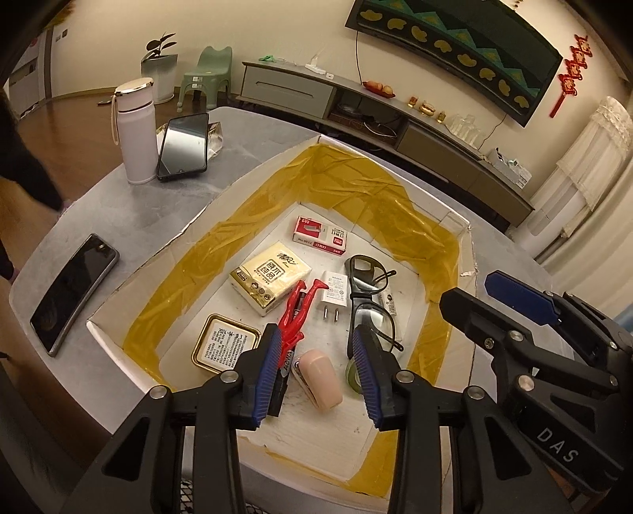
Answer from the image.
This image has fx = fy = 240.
Which way, right or left, should the white bottle be shifted to be centred horizontally in the image?
Right.
In the photo, is the white bottle right or left of the box near x=328, y=238?
Left.
To get the box near x=328, y=238 over to the phone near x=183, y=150, would it have to go right or left in the image?
Left.
The phone is where the white bottle needs to go. Does it have to move closer to the camera or farther from the camera?
Farther.
